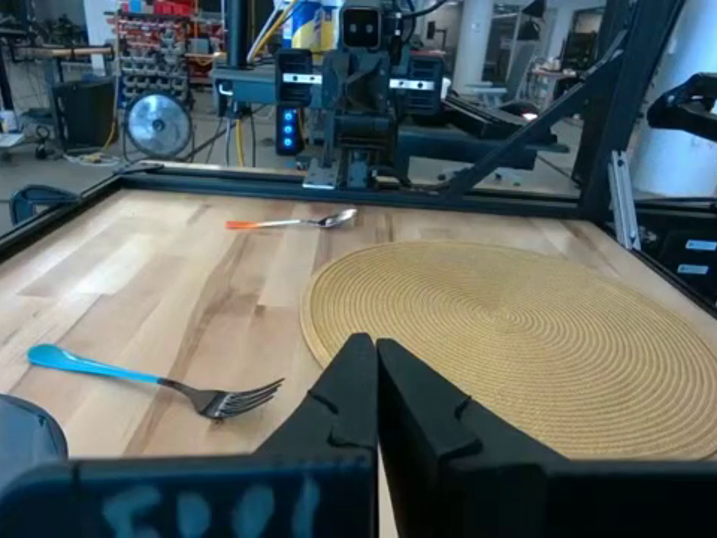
The blue handle: how far in front of the fingers, along the direction the hand points (centimeters)? Roughly is fine.
about 16 centimetres
Sideways distance, fingertips to the fork (centimeters)? Roughly is fine.
left 8 centimetres
Tell me how far the end effector's fingertips are from the spoon. [centimeters] Roughly is fine.
about 37 centimetres
How far forward of the tool tip is the fork, along the tool axis (centimeters)? Roughly is fine.
about 13 centimetres
For alignment with the blue handle, how should the TCP move sideways and vertically in the tool frame (centimeters)? Roughly is fine.
left 19 centimetres; down 9 centimetres
Based on the hand-eye camera, up or down to aim at the fork?
down
